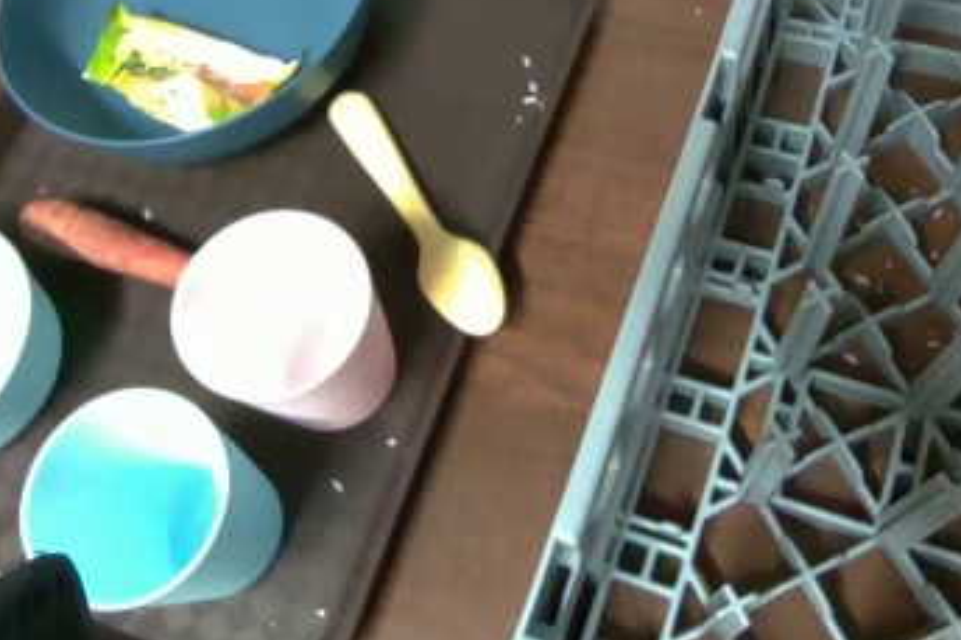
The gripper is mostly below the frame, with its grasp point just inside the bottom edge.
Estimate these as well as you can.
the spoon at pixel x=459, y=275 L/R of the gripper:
Left.
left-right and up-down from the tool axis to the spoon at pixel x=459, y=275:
Left by 1.1 in, down by 3.4 in.
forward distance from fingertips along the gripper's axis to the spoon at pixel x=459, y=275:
11.8 in.
